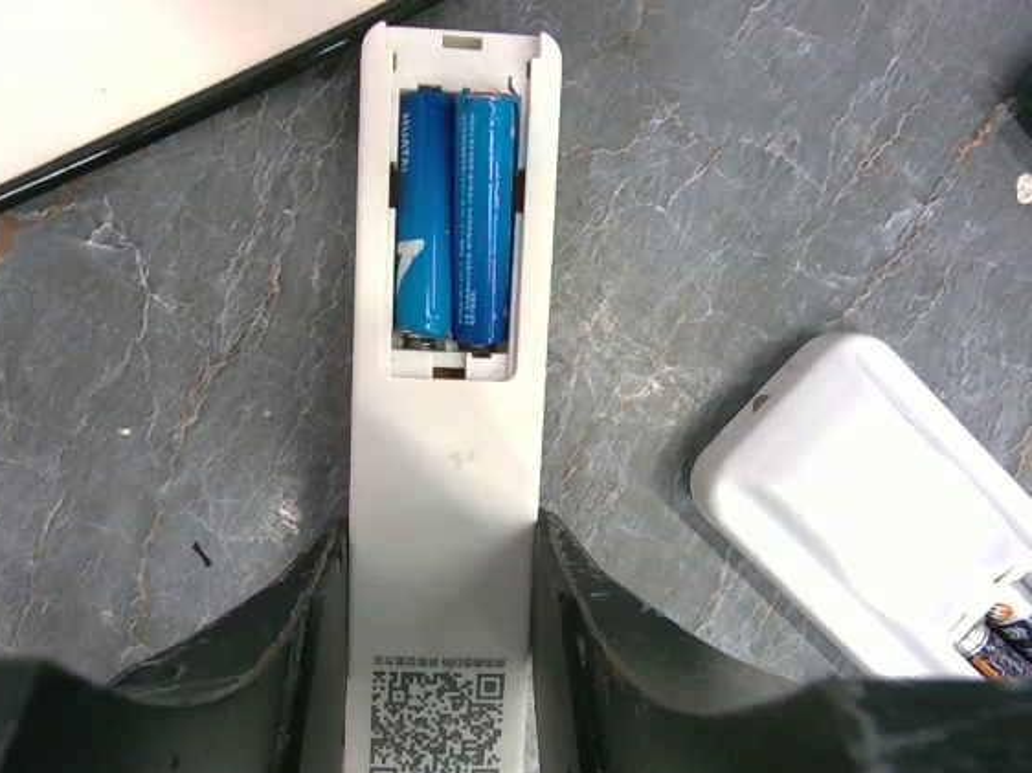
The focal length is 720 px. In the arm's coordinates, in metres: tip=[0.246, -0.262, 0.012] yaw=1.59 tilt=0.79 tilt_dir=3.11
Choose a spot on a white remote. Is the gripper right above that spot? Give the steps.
White remote: pixel (441, 441)
Where the gripper would land: (444, 536)
Offset right in the image ≈ -0.002 m
Offset up in the image ≈ 0.021 m
Image right, in the arm's axes = (cos(yaw), sin(yaw)) = (cos(1.59), sin(1.59)) = (-0.019, 1.000)
Image up, in the arm's axes = (-sin(yaw), cos(yaw)) = (-1.000, -0.019)
Move = offset right × image right + offset up × image up = -0.002 × (-0.019, 1.000) + 0.021 × (-1.000, -0.019) = (-0.021, -0.002) m
Target = tip + move = (0.246, -0.262) + (-0.021, -0.002) = (0.225, -0.264) m
Length of the move = √((-0.021)² + (-0.002)²) = 0.021 m
Lined up (within 0.02 m)? 0.021 ≥ 0.02, so no
